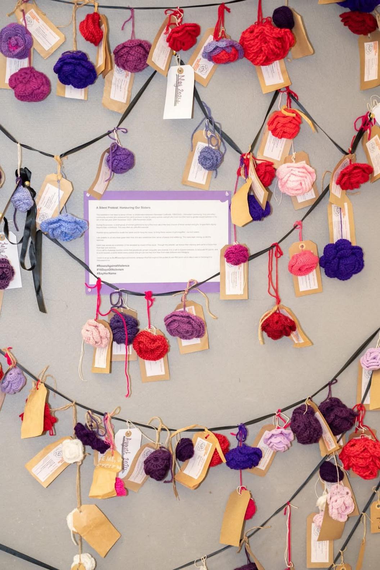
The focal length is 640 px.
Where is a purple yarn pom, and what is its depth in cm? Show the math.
Location: (342, 260)
Endpoints: (319, 261), (363, 259)
Span in the image = sqrt((363 - 319)**2 + (261 - 259)**2) = 44 px
Actual span ~ 9.0 cm
Distance = focal length * actual span / span in the image = 640 * 9.0 / 44 = 130.9 cm
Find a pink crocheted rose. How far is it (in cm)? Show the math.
Location: (340, 502)
Endpoints: (338, 484), (342, 522)
Span in the image = sqrt((342 - 338)**2 + (522 - 484)**2) = 38 px
Actual span ~ 8.0 cm
Distance = focal length * actual span / span in the image = 640 * 8.0 / 38 = 134.7 cm
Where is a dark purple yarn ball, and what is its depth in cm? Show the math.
Location: (305, 425)
Endpoints: (299, 406), (311, 443)
Span in the image = sqrt((311 - 299)**2 + (443 - 406)**2) = 39 px
Actual span ~ 8.1 cm
Distance = focal length * actual span / span in the image = 640 * 8.1 / 39 = 132.9 cm
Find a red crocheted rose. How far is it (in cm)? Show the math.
Location: (266, 42)
Endpoints: (241, 45), (295, 40)
Span in the image = sqrt((295 - 241)**2 + (45 - 40)**2) = 54 px
Actual span ~ 10.8 cm
Distance = focal length * actual span / span in the image = 640 * 10.8 / 54 = 128.0 cm
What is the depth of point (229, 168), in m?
1.34
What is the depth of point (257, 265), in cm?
135.8
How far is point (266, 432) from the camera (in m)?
1.35
